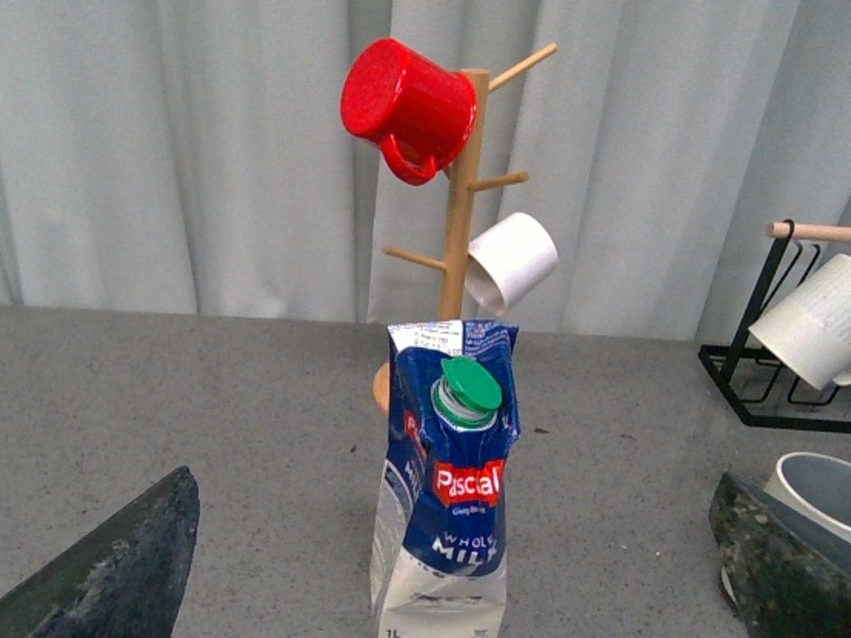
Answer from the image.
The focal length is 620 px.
[request] Moving forward 6.7 cm, would the gripper's fingertips go farther than the milk? Reply YES or NO.
[reply] NO
[request] Is the red mug situated farther than 50 cm from the tips of the gripper's fingers, straight-line? Reply YES or NO.
[reply] NO
[request] Compared to the milk, which way vertically is the red mug in the image, down or up?
[reply] up
